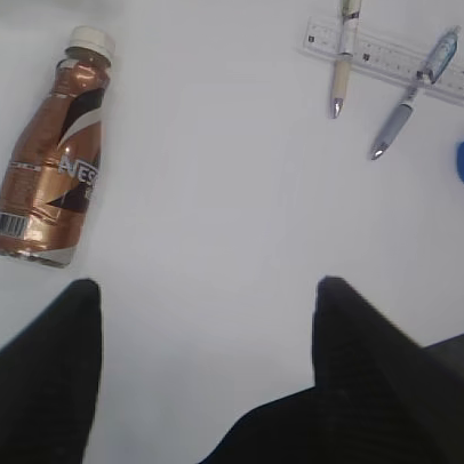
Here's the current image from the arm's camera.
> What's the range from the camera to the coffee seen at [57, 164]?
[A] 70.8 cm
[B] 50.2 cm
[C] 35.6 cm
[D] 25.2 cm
[C] 35.6 cm
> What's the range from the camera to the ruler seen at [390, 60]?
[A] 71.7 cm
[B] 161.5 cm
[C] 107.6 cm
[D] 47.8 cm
[D] 47.8 cm
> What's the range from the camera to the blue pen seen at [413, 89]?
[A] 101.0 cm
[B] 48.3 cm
[B] 48.3 cm
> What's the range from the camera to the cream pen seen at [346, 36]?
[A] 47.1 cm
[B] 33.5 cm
[A] 47.1 cm
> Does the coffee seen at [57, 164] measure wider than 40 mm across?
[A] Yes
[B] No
[A] Yes
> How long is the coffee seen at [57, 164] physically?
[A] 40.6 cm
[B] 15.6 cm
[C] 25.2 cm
[B] 15.6 cm
